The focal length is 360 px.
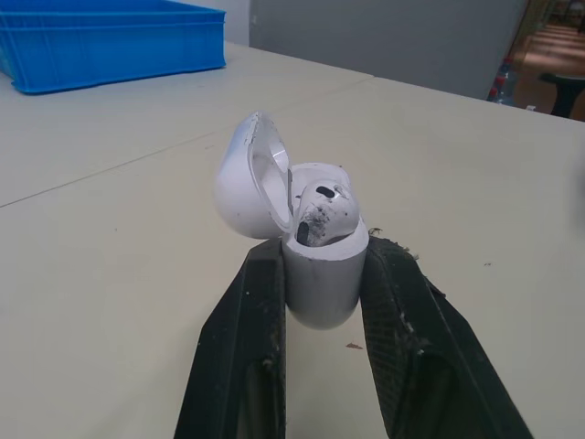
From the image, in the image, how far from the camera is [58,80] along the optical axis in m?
0.414

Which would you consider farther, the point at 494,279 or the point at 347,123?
the point at 347,123

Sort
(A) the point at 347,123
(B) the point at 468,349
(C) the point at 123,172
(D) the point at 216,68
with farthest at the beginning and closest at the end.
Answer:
1. (D) the point at 216,68
2. (A) the point at 347,123
3. (C) the point at 123,172
4. (B) the point at 468,349

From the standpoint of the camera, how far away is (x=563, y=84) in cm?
92.1

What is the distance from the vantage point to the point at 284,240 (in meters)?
0.078

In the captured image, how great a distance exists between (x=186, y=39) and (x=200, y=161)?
0.302 metres

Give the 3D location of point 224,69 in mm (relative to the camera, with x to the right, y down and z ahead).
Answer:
(-112, -242, 574)

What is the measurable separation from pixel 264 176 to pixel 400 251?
1.36 inches

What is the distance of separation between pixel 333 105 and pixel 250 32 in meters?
0.540

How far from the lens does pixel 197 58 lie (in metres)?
0.534

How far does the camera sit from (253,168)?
7.7 cm

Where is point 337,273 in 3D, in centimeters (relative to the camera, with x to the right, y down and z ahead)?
(0.9, 1.1, 7.6)

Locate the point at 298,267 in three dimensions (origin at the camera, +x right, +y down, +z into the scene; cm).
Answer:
(0.1, 1.0, 7.6)

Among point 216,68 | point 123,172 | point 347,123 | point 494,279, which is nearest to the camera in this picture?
point 494,279

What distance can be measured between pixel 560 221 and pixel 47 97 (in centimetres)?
51.6

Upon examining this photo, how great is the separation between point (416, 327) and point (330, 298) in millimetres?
23

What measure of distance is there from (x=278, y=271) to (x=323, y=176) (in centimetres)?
2.6

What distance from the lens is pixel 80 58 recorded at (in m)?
0.421

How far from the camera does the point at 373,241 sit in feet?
0.269

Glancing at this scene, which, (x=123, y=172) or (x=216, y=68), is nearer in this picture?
(x=123, y=172)

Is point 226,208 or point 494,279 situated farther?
point 494,279

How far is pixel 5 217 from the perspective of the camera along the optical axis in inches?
8.59

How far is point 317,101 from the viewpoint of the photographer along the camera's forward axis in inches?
18.07
